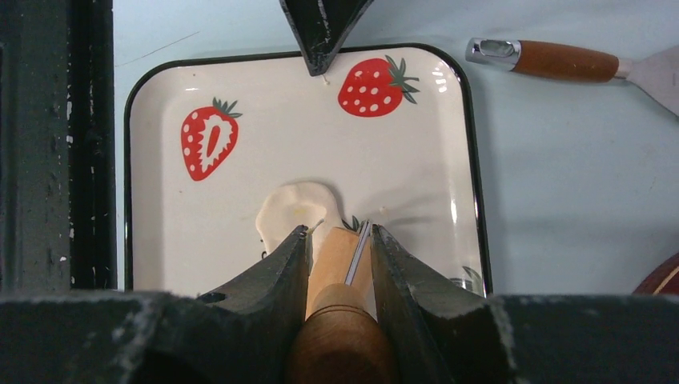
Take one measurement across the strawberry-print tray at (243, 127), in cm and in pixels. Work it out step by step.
True size ≈ 26.8 cm
Opposite edges: (126, 170), (477, 169)
Size in pixels = √((477 − 126)² + (170 − 169)²) = 351 px
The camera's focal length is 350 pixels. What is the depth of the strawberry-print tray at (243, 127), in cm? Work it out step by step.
Depth = focal length × true size ÷ size in pixels = 350 × 26.8 ÷ 351 = 26.7 cm
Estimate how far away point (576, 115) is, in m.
0.274
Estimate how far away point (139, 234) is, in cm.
26.3
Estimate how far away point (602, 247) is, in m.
0.264
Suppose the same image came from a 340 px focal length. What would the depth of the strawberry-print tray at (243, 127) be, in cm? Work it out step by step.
Depth = focal length × true size ÷ size in pixels = 340 × 26.8 ÷ 351 = 26.0 cm
